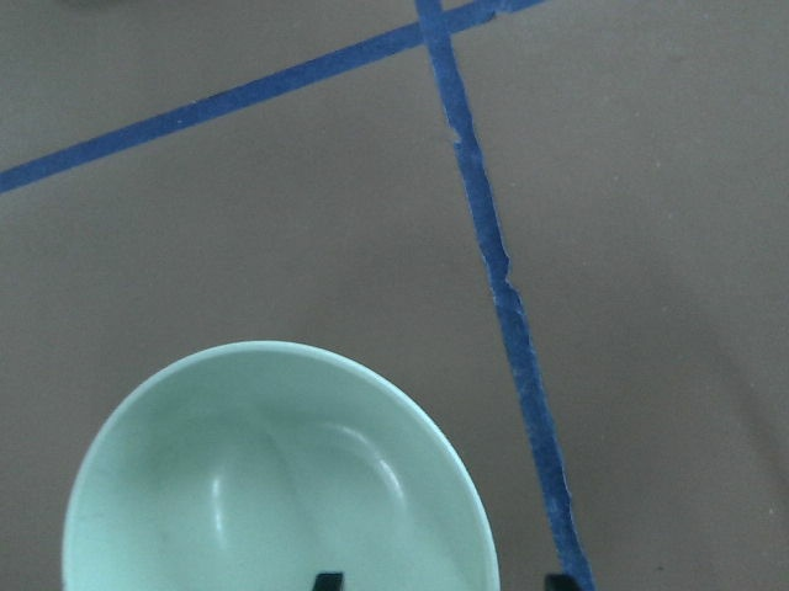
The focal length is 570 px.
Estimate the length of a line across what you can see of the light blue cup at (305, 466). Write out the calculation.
Actual size ≈ 12.1 cm
Opposite edges: (81, 466), (462, 466)
Size in pixels = 462 − 81 = 381 px
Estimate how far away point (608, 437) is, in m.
0.20
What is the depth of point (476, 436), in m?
0.21
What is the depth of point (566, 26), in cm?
21.3
